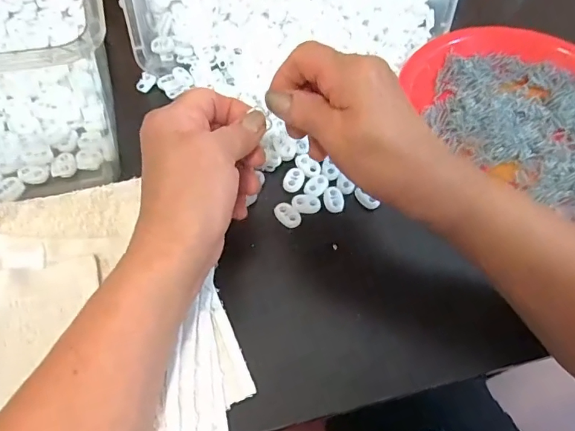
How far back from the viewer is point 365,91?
0.248 metres

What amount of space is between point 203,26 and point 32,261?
24.9 cm

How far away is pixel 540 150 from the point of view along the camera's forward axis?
393 millimetres

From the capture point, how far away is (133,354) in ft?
0.748

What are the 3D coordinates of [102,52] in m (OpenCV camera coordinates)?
(-0.168, -0.148, 0.416)

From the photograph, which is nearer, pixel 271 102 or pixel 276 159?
pixel 271 102

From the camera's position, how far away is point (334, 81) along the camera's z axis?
25.9cm

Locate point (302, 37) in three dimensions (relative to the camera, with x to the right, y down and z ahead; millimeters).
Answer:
(14, -162, 416)

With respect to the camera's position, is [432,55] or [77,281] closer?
[77,281]

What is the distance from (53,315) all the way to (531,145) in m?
0.394

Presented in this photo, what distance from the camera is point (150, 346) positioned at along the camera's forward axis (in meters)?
0.235

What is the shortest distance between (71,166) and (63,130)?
0.033m

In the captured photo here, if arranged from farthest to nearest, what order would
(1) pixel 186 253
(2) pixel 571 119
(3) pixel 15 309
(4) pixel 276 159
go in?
(2) pixel 571 119, (4) pixel 276 159, (3) pixel 15 309, (1) pixel 186 253

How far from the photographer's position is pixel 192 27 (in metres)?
0.414

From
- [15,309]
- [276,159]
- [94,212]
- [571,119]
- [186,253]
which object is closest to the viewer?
[186,253]

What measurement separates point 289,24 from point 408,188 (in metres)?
0.237

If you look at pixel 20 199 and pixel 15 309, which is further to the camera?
pixel 20 199

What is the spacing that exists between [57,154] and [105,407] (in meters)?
0.223

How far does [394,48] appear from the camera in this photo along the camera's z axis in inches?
17.36

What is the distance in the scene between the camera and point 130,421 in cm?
22.7

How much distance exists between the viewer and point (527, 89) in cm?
43.8

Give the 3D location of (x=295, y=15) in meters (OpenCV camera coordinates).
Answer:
(0.007, -0.183, 0.417)

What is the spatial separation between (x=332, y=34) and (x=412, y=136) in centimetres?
21.6
